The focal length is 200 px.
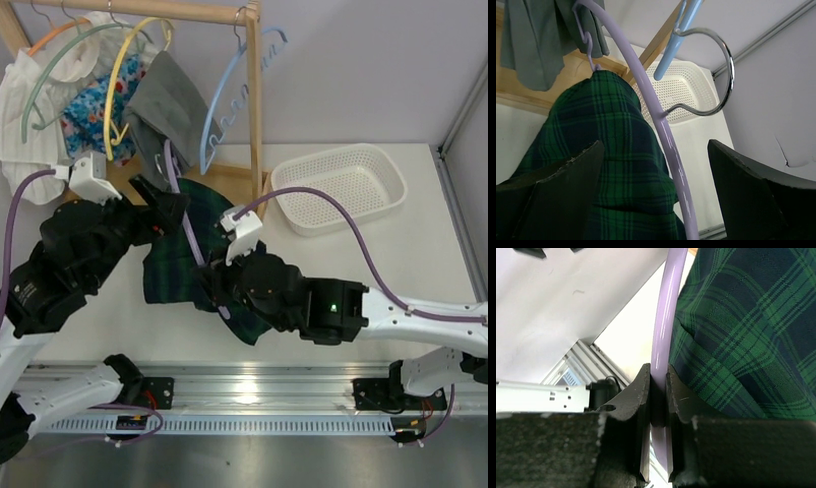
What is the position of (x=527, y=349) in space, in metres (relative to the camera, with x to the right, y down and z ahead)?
(-0.356, -0.051, 0.542)

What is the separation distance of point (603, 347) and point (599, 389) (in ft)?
0.934

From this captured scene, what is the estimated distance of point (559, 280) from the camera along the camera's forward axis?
503mm

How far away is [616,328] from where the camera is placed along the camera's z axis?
67.7cm

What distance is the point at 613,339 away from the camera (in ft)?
2.180

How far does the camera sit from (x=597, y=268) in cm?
54.7

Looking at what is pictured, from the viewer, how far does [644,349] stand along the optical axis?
60.7 cm

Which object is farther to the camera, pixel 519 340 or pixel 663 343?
pixel 519 340

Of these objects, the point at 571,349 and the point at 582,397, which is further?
the point at 571,349

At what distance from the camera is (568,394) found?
0.358 m

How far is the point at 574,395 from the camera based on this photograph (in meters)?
0.365

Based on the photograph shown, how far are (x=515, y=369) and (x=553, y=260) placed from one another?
0.310 m

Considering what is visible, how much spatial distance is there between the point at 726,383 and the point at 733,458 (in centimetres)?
13.2

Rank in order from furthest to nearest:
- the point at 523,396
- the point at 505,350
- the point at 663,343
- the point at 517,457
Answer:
the point at 505,350 > the point at 523,396 > the point at 663,343 > the point at 517,457

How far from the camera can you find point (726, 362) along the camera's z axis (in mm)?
167

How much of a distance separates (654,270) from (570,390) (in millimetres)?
523

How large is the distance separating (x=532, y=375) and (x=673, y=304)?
0.608m

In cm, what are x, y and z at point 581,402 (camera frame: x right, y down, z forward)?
(-14.1, 6.6, 37.0)

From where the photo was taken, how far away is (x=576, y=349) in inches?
25.11

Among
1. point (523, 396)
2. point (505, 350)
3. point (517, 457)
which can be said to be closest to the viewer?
point (517, 457)

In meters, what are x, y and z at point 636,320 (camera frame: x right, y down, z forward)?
(-0.069, -0.158, 0.669)

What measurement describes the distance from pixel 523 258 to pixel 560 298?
11.4 cm
